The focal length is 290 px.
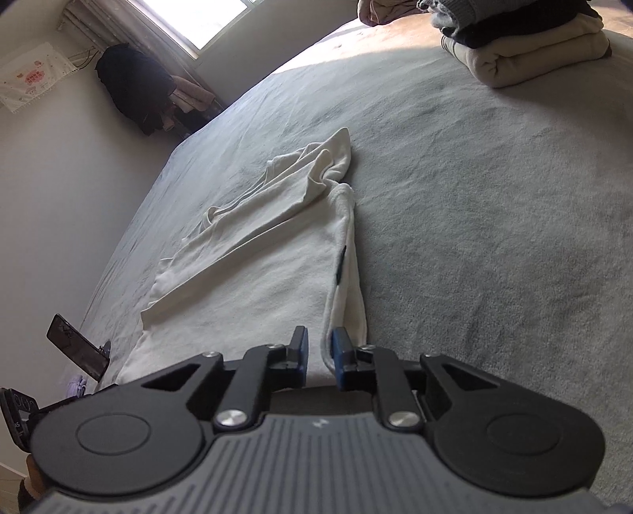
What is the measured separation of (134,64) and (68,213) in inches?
54.61

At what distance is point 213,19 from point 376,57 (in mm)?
2454

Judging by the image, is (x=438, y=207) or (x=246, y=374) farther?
(x=438, y=207)

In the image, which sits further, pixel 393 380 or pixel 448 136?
pixel 448 136

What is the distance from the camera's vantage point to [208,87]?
2.24 m

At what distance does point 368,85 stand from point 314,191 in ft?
0.89

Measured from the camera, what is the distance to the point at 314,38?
6.226 feet

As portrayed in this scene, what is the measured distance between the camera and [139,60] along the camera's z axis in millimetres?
1726

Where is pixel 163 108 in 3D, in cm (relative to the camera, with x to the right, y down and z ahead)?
(-133.5, -132.4, 202.8)

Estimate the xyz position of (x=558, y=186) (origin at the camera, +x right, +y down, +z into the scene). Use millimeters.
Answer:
(155, -49, 138)

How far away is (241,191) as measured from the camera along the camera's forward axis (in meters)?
0.46

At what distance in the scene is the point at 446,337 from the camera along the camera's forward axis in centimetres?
14.3

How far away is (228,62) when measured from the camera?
2078 millimetres

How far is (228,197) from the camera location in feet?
1.57

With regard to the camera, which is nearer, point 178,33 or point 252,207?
point 252,207

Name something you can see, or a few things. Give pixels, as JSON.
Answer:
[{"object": "wall hanging", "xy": [35, 75]}]

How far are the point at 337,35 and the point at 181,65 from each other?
1.91m

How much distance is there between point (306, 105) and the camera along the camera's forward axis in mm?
525
